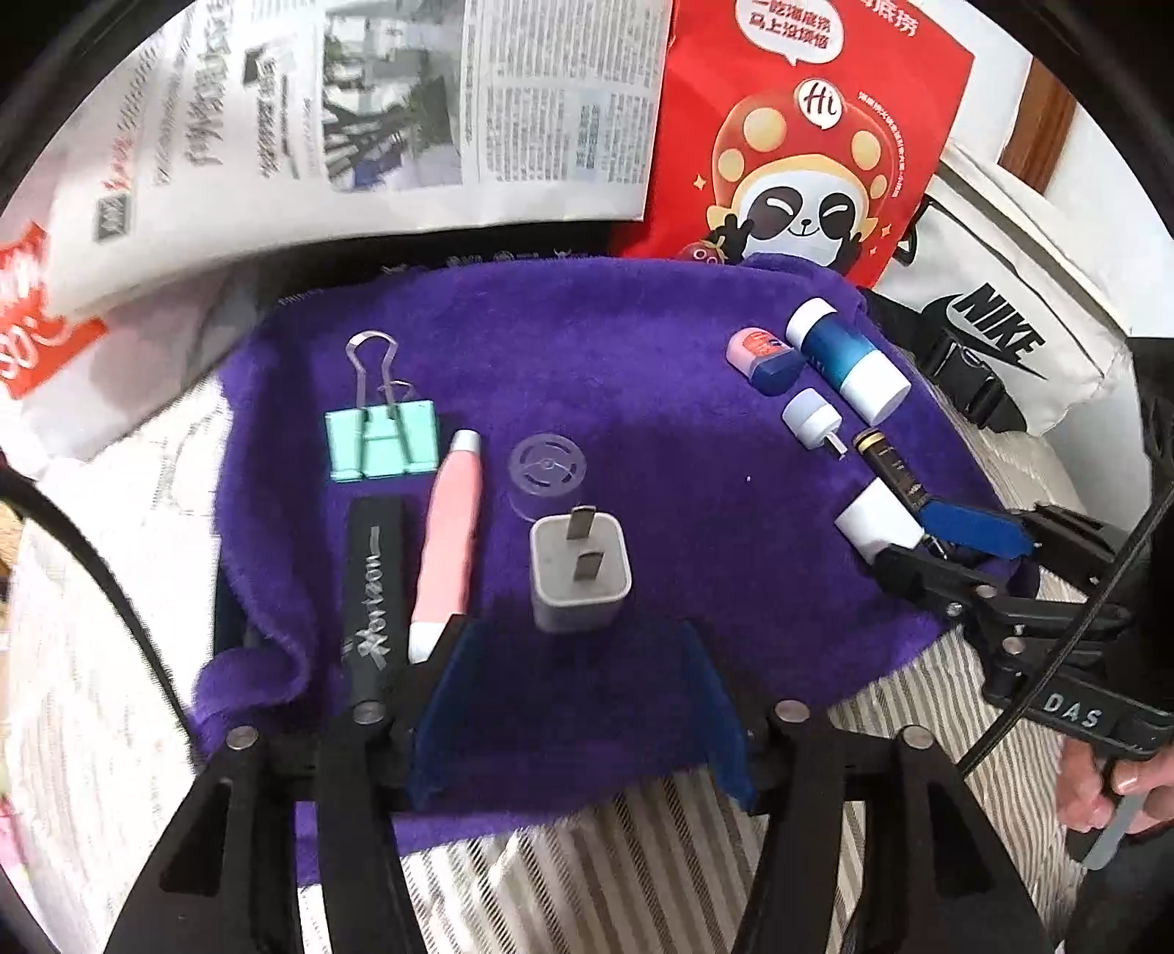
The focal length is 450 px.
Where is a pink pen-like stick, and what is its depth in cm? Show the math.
Position in the image: (451, 536)
Edge pixels: (423, 543), (474, 551)
Size in pixels = √((474 - 423)² + (551 - 543)²) = 52 px
Real size ≈ 1.7 cm
Distance from the camera = focal length × real size / size in pixels = 450 × 1.7 / 52 = 14.7 cm
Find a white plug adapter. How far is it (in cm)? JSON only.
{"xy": [579, 572], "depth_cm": 12.0}
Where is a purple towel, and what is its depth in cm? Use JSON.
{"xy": [631, 396], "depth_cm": 19.7}
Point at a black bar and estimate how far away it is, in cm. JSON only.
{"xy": [373, 588], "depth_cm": 12.9}
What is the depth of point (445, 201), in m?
0.154
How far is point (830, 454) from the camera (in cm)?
19.6
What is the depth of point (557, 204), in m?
0.179
